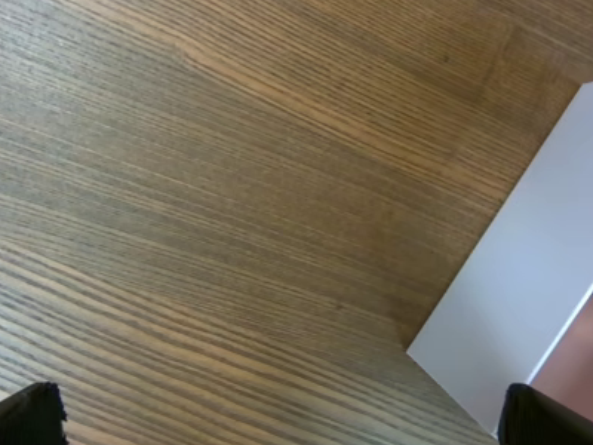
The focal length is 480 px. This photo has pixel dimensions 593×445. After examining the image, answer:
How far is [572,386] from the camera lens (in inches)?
12.43

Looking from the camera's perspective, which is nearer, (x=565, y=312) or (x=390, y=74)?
(x=565, y=312)

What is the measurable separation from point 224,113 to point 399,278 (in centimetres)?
13.7

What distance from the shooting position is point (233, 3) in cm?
24.8

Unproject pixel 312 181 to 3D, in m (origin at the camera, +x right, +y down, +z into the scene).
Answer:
(0.008, -0.022, 0.267)

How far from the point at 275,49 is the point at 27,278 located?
0.581 ft

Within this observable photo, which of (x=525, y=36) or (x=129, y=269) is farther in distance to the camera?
(x=525, y=36)

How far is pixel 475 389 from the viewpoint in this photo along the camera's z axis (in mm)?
226

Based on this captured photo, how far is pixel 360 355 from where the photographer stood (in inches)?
11.28

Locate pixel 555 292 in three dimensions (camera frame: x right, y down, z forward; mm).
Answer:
(115, 31, 215)

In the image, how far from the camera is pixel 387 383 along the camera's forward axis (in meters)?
0.29

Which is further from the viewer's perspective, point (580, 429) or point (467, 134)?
point (467, 134)

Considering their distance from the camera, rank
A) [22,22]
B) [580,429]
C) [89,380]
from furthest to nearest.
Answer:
1. [89,380]
2. [22,22]
3. [580,429]

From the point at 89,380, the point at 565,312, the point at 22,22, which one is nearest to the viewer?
the point at 565,312

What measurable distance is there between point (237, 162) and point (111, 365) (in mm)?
132

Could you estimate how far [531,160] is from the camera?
28.8 cm

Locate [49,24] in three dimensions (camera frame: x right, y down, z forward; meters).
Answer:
(-0.121, -0.097, 0.234)

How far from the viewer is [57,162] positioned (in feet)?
0.80

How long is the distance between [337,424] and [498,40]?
0.24 meters

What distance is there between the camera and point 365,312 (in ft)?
0.93

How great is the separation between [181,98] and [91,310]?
0.12 m

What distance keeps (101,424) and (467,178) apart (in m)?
0.25

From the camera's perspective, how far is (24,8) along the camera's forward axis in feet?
0.76
